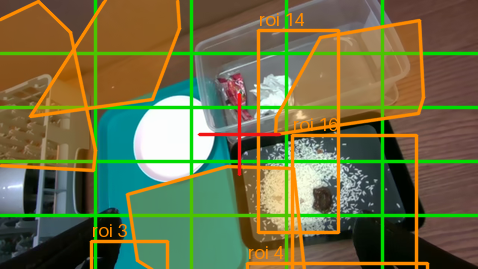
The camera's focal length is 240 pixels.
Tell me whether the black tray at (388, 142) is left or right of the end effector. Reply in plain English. From what I can see, right.
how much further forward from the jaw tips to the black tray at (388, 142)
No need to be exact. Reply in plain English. Approximately 11 in.
